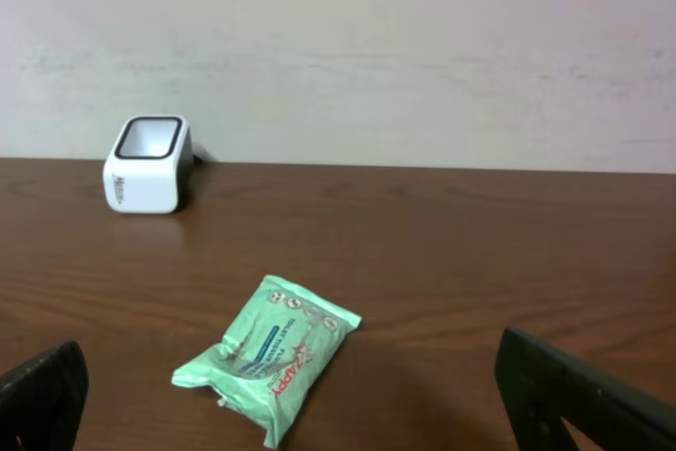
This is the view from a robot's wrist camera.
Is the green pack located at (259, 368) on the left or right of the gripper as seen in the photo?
left

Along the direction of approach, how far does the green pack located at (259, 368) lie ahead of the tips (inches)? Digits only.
4.9

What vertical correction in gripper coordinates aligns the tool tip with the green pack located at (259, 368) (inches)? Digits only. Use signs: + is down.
4.7

